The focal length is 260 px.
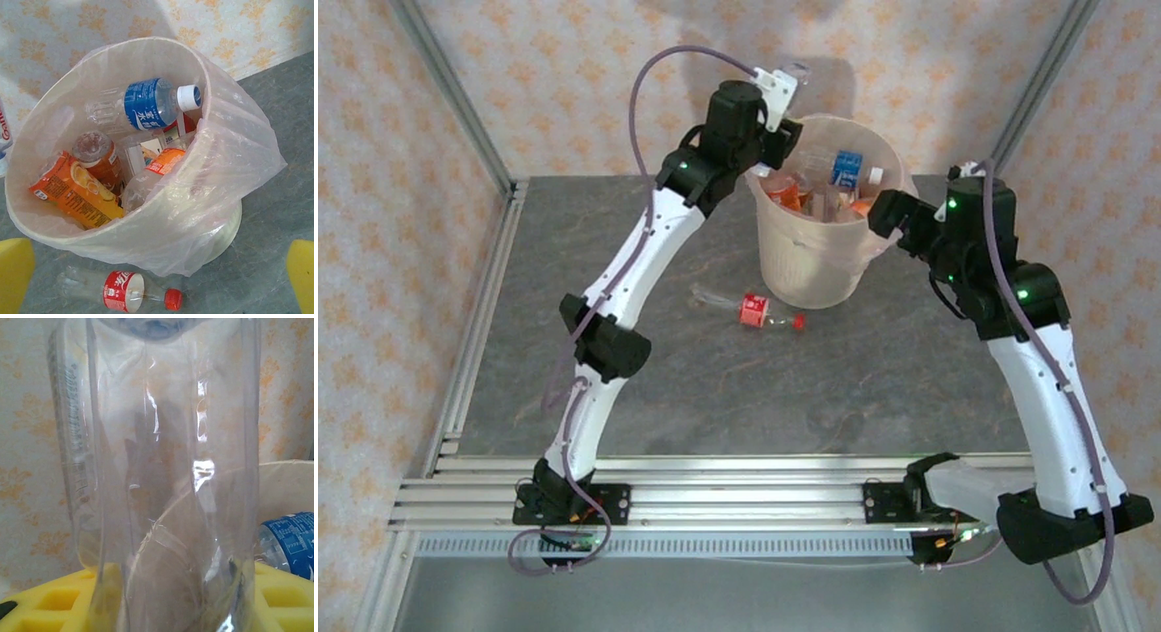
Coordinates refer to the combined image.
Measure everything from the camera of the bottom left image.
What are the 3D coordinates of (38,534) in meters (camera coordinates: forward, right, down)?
(0.374, -0.169, 0.085)

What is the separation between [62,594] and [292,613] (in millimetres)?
60

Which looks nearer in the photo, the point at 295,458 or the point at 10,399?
the point at 10,399

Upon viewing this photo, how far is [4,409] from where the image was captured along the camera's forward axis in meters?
0.27

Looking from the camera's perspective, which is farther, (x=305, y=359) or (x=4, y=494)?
(x=305, y=359)

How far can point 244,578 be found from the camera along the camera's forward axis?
7.2 cm

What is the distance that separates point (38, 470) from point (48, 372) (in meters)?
0.12

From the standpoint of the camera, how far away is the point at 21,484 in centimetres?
32.3

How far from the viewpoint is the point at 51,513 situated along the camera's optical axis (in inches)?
14.40

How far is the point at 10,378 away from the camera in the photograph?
0.26 metres

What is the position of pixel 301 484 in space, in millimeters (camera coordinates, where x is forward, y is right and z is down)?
(247, 143, 9)

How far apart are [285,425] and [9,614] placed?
581mm

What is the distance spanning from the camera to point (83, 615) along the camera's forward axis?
0.200ft

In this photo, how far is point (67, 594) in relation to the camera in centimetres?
7.3

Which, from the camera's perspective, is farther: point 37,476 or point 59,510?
point 59,510

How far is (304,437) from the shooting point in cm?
59.7

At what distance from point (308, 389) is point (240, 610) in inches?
22.37

